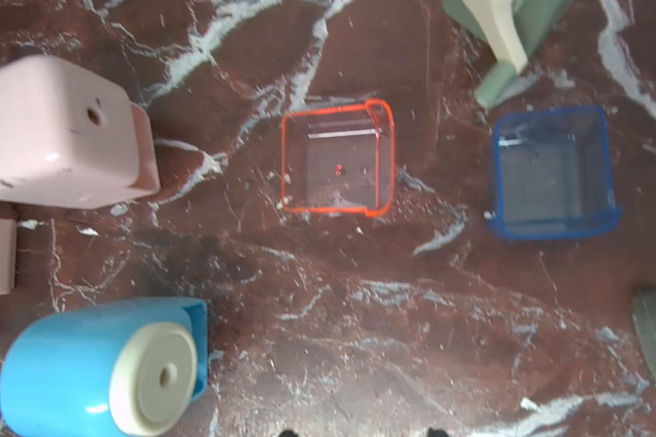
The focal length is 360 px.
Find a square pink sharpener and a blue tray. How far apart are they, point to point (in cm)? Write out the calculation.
Square pink sharpener: at (47, 134), depth: about 16.4 cm
Blue tray: at (552, 173), depth: about 19.9 cm
Offset in the image plane: about 25.0 cm
Depth offset = 19.9 - 16.4 = 3.5 cm
Total distance = sqrt(offset in the image plane^2 + depth offset^2) = sqrt(25.0^2 + 3.5^2) = 25.2 cm
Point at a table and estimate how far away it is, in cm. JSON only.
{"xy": [356, 316], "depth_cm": 21.8}
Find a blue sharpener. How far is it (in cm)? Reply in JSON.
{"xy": [101, 371], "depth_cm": 15.4}
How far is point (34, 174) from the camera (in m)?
0.17
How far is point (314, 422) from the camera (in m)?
0.22
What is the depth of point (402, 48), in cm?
21.5
